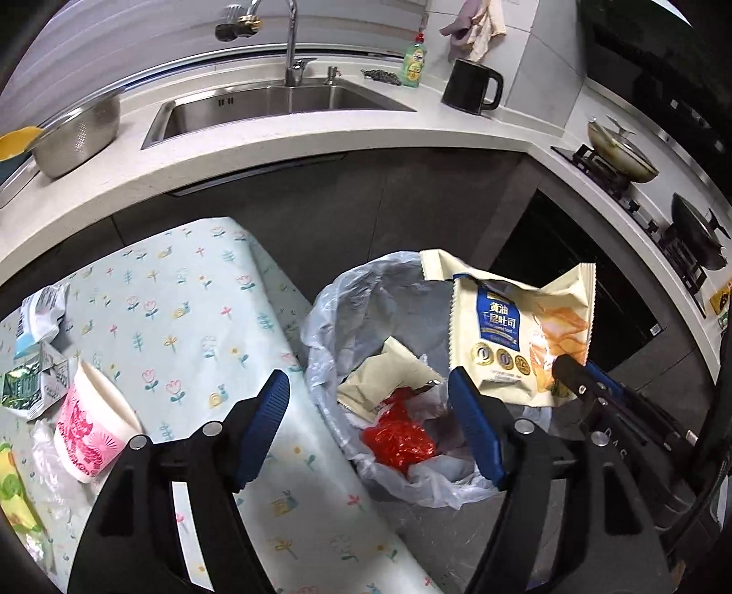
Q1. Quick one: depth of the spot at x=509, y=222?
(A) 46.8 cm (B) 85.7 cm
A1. (B) 85.7 cm

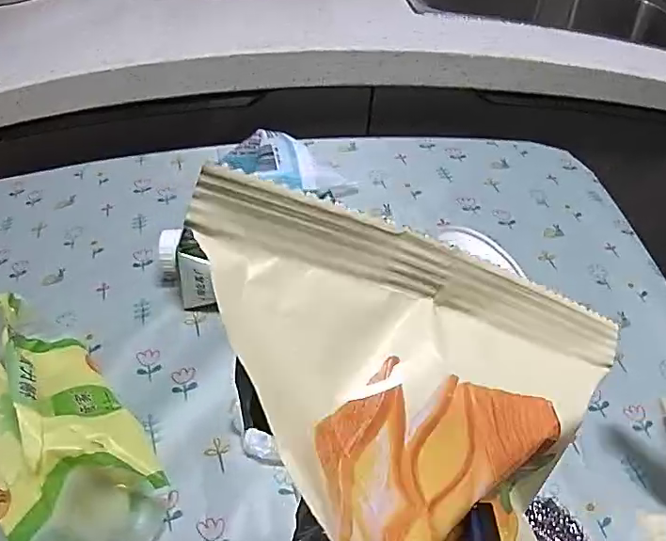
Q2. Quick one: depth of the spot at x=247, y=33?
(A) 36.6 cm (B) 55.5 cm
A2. (B) 55.5 cm

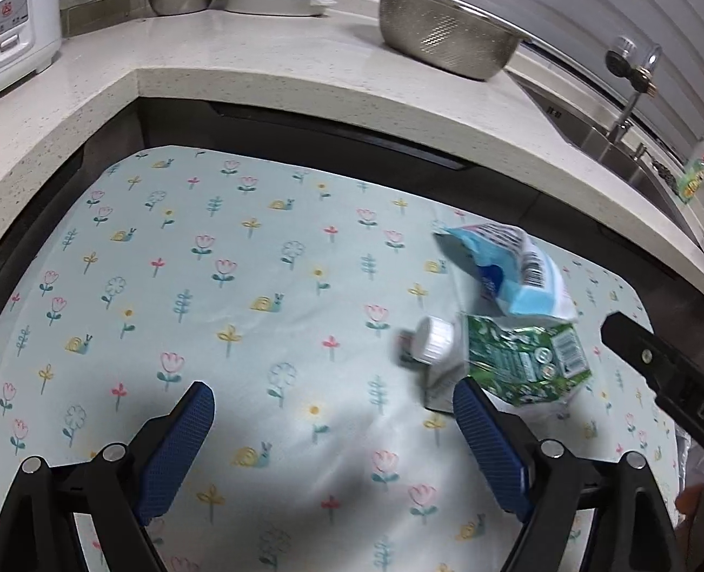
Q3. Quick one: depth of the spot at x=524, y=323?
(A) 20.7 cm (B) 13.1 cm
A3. (A) 20.7 cm

